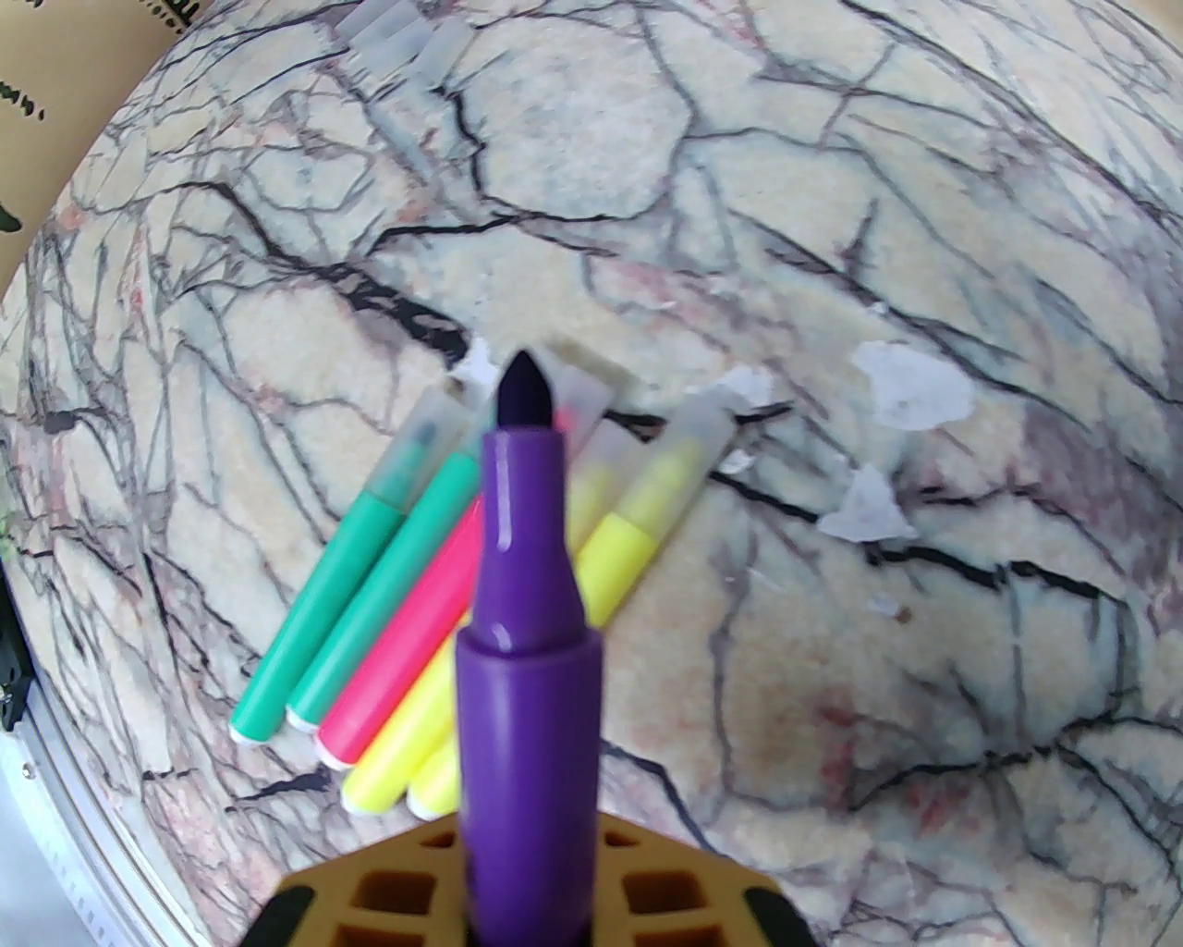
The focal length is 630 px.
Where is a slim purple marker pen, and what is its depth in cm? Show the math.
Pixel: (527, 602)
Endpoints: (456, 648), (603, 648)
Size in pixels = 603 − 456 = 147 px
Actual size ≈ 1.3 cm
Depth = focal length × actual size / size in pixels = 630 × 1.3 / 147 = 5.6 cm
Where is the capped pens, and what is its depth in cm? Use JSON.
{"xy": [397, 591], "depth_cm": 16.4}
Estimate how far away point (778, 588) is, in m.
0.14
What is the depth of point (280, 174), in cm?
23.9
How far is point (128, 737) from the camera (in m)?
0.21
